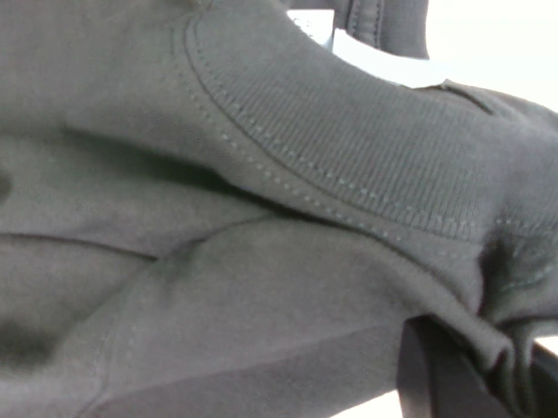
> Distance of pixel (77, 265) from the lens (millimeters)? Use a full sentence.
The camera is separated from pixel (77, 265) by 134 mm.
> Distance of pixel (68, 278) from the lens (millimeters)? Use a full sentence.
The camera is separated from pixel (68, 278) by 135 mm.
> Distance of pixel (13, 294) from the lens (millimeters)? Use a full sentence.
The camera is separated from pixel (13, 294) by 135 mm.
> Distance of pixel (51, 331) from the lens (millimeters)? Use a full sentence.
The camera is separated from pixel (51, 331) by 135 mm.
